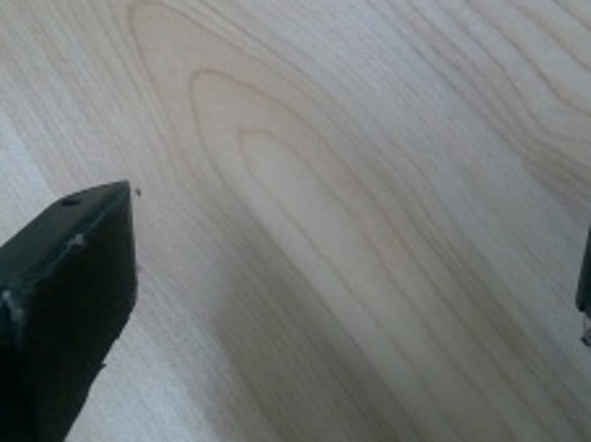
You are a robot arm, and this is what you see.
Operator: Is point [92, 1] more than 4 inches from where the picture was taken?
Robot: yes
Operator: Between point [305, 352] and point [92, 1], what's the distance, in inches?
Robot: 4
Operator: Distance of point [321, 97] from the lens, in inches?
Robot: 6
Operator: Estimate how far from the lens point [305, 352] is. Report lengths in inches.
Robot: 5
